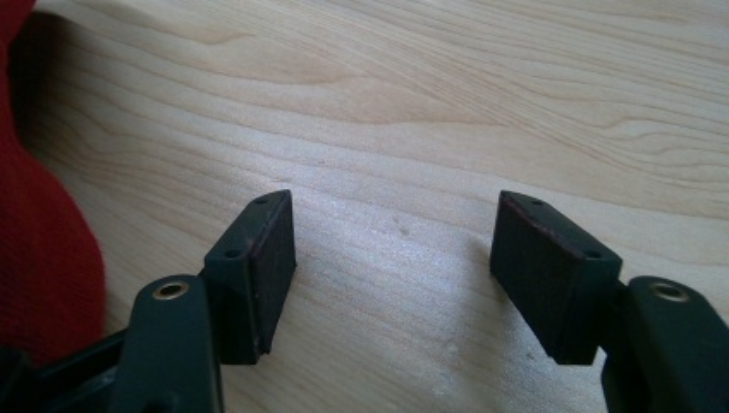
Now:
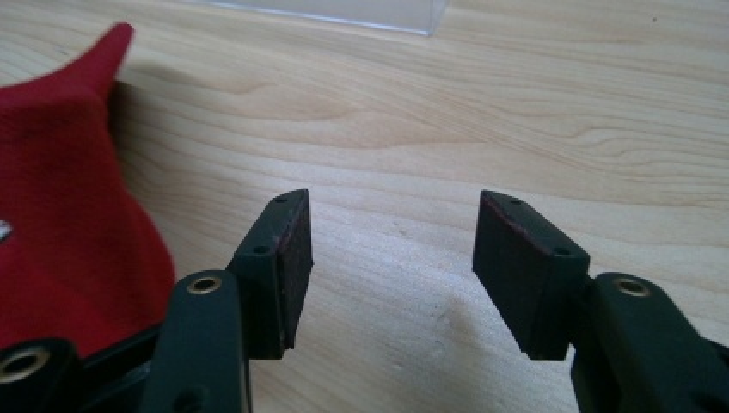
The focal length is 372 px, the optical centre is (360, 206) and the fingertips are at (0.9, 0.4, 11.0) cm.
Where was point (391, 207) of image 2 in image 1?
[390, 198]
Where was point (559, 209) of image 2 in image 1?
[591, 214]
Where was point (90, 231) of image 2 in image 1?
out of view
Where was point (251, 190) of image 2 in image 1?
[218, 165]
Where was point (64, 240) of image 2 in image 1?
out of view
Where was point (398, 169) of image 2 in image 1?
[400, 152]
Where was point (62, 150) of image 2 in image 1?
out of view
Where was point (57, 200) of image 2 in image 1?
out of view
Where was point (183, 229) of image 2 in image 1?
[128, 211]
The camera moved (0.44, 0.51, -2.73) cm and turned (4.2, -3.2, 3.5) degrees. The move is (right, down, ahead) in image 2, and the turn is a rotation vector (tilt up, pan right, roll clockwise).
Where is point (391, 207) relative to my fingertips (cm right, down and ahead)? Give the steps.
Same point in image 1: (390, 198)
Lens distortion: small
With the camera's turn undone = (390, 198) rotated by (-4.2, 3.2, -3.5) degrees = (411, 223)
Disparity in x = 411 - 391 = 20 px
Pixels from centre = 411 - 360 = 51 px
Depth = (focal length × move right - pixels from centre × move ahead) / disparity = (372 × 0.44 - 51 × (-2.73)) / 20 = (163.68 - (-139.23)) / 20 = 302.91 / 20 = 15.1 cm
Right of the camera = (x - centre x) × depth / focal length = (391 - 360) × 15.1 / 372 = 1.3 cm
Down from the camera = (y - centre y) × depth / focal length = (207 - 206) × 15.1 / 372 = 0.0 cm
Offset = (right, down, depth) - fingertips = (1.3, 0.0, 15.1) - (0.9, 0.4, 11.0) = (0.4, -0.4, 4.1) cm
Between the fingers? no
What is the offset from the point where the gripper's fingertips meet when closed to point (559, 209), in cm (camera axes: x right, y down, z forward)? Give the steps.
Same point in image 1: (591, 214)
Lens distortion: small
With the camera's turn undone = (591, 214) rotated by (-4.2, 3.2, -3.5) degrees = (623, 227)
Disparity in x = 623 - 559 = 64 px
Pixels from centre = 623 - 360 = 263 px
Depth = (focal length × move right - pixels from centre × move ahead) / disparity = (372 × 0.44 - 263 × (-2.73)) / 64 = (163.68 - (-717.99)) / 64 = 881.67 / 64 = 13.8 cm
Right of the camera = (x - centre x) × depth / focal length = (559 - 360) × 13.8 / 372 = 7.4 cm
Down from the camera = (y - centre y) × depth / focal length = (209 - 206) × 13.8 / 372 = 0.1 cm
Offset = (right, down, depth) - fingertips = (7.4, 0.1, 13.8) - (0.9, 0.4, 11.0) = (6.5, -0.3, 2.8) cm
Between the fingers? no
